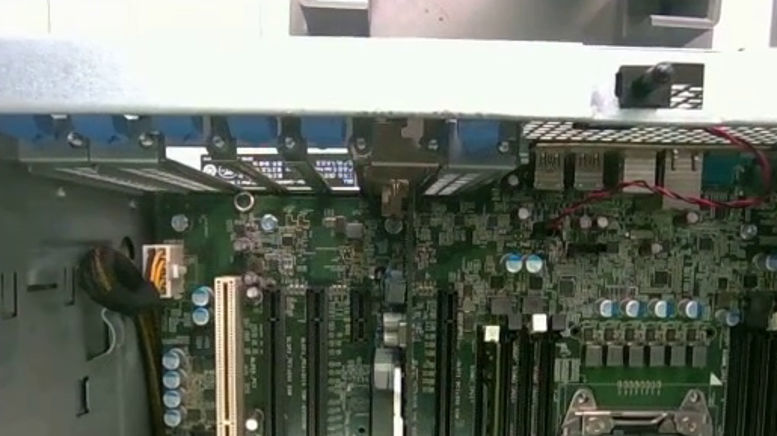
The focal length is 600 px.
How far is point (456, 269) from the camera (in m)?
0.283
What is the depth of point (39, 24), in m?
0.290
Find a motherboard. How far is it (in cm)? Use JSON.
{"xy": [521, 334], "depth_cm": 28.3}
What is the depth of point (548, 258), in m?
0.282
